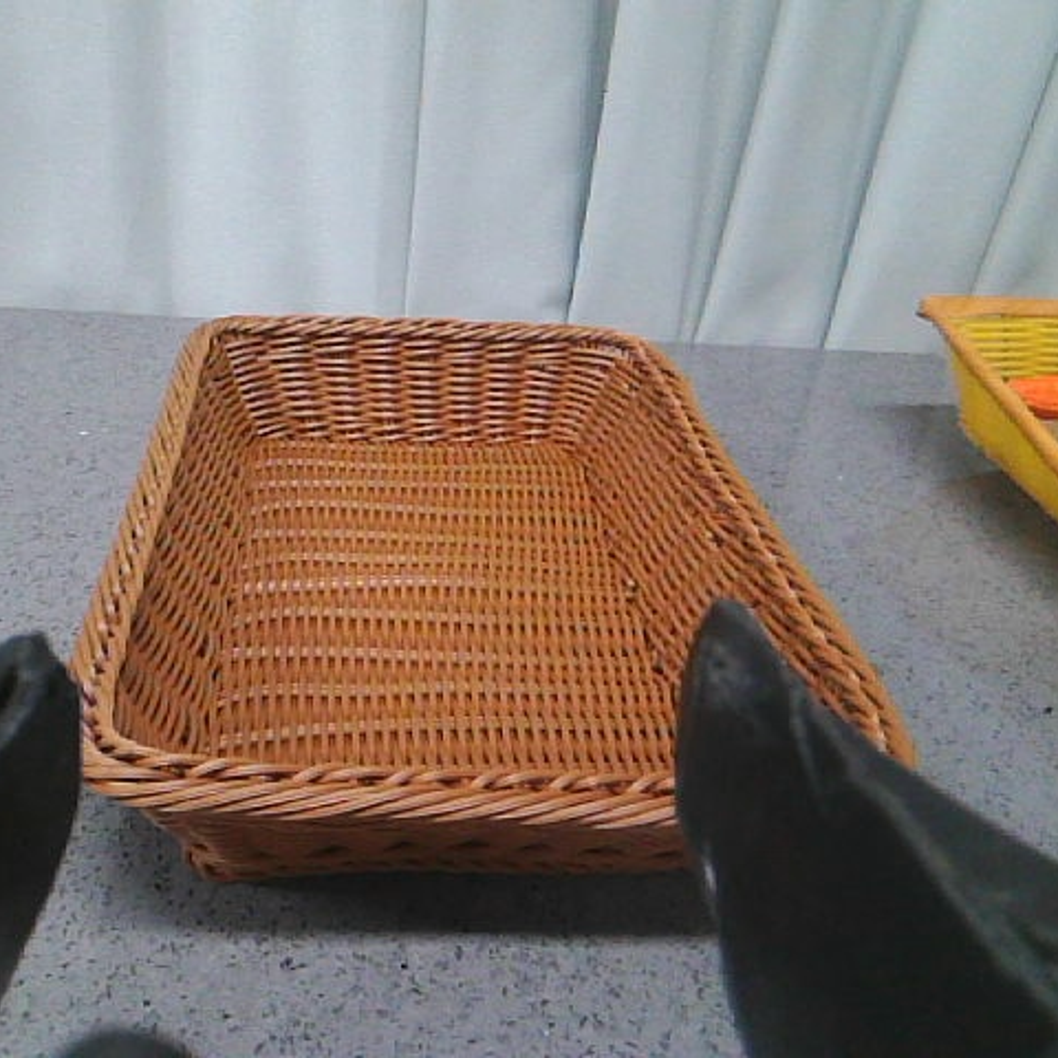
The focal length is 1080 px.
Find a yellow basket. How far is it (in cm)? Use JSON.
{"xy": [1001, 340], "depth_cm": 62.3}
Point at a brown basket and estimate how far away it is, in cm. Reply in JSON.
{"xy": [424, 556], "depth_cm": 47.9}
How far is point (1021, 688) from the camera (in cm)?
44.2
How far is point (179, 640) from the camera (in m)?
0.376
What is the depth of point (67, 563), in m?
0.471
